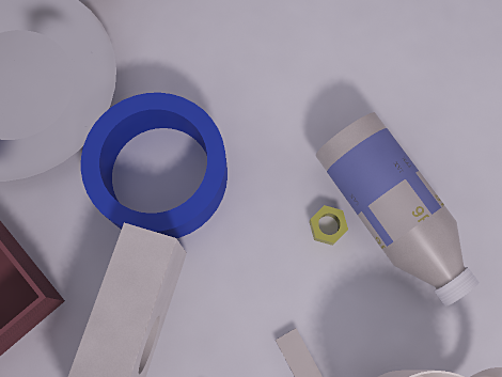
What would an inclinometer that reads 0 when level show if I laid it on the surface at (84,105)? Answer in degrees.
approx. 23°
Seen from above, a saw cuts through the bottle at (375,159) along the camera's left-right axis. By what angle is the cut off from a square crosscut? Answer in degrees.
approx. 35°
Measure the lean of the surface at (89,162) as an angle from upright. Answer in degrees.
approx. 90°
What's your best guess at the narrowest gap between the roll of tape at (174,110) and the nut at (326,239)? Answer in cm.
approx. 6.9 cm
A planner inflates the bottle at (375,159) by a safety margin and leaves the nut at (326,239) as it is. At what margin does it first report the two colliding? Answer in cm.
approx. 0.8 cm
